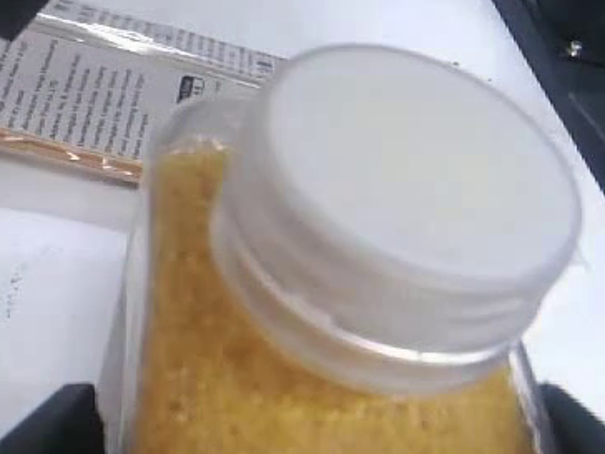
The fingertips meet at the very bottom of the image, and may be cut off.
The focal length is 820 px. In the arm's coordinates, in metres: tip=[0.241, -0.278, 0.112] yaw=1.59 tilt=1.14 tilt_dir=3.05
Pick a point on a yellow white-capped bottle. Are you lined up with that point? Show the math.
Yellow white-capped bottle: at (336, 413)
Spot straight below the gripper: (311, 442)
Error right in the image ~ -0.005 m (measured parallel to the ground, though from here the point appears right of the landing spot)
Error up in the image ~ -0.013 m (measured parallel to the ground, though from here the point appears above the landing spot)
Image right, in the arm's axes = (cos(yaw), sin(yaw)) = (cos(1.59), sin(1.59)) = (-0.019, 1.000)
Image up, in the arm's axes = (-sin(yaw), cos(yaw)) = (-1.000, -0.019)
Move = error right * image right + error up * image up = -0.005 * (-0.019, 1.000) + (-0.013) * (-1.000, -0.019) = (0.013, -0.005) m
Target = tip + move = (0.241, -0.278) + (0.013, -0.005) = (0.254, -0.283) m
Length of the move = sqrt(0.013**2 + (-0.005)**2) = 0.014 m
Lined up (within 0.02 m)? 0.014 < 0.02, so yes
